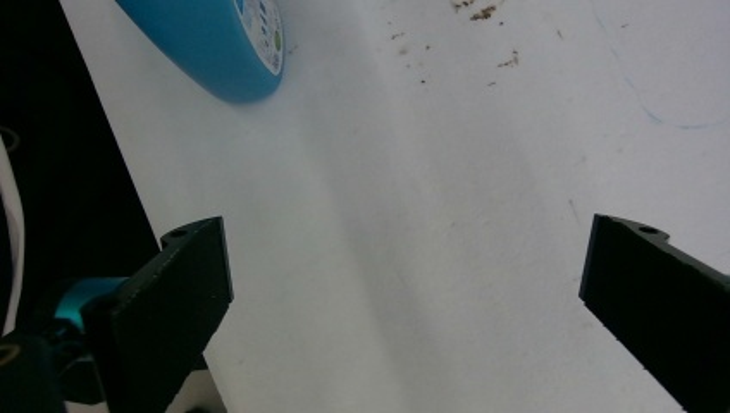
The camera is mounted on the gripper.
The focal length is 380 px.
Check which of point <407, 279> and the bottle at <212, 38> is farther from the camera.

point <407, 279>

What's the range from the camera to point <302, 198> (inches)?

8.9 inches

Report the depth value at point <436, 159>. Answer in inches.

8.8 inches

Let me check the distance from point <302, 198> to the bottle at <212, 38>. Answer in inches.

3.9 inches

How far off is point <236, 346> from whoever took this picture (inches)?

8.8 inches

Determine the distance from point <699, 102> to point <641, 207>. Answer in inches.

2.8 inches

